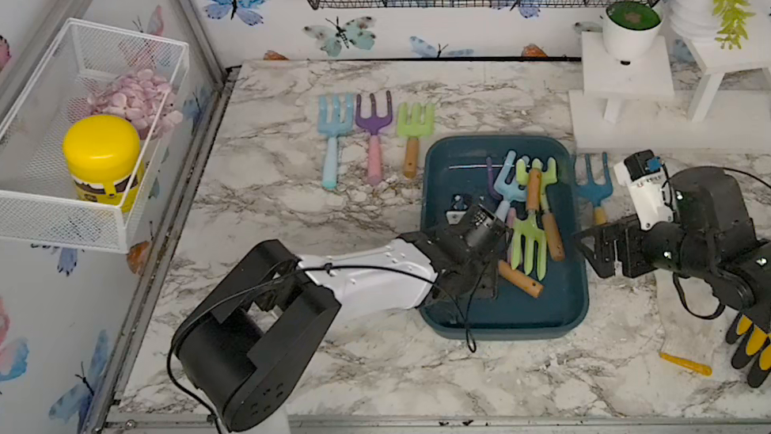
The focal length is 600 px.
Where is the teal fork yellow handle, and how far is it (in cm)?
(593, 189), 105.9 cm
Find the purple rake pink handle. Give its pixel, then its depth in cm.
(374, 146), 110.2 cm
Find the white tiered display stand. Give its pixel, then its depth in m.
(742, 115), 1.132 m
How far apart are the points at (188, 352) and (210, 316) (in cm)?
3.2
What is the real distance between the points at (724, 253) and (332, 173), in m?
0.676
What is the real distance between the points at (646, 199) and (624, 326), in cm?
26.9
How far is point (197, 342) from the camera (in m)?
0.485
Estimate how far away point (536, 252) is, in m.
0.960
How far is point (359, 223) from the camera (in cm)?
101.6
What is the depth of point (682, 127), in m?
1.136
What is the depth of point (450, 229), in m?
0.750
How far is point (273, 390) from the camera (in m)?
0.477
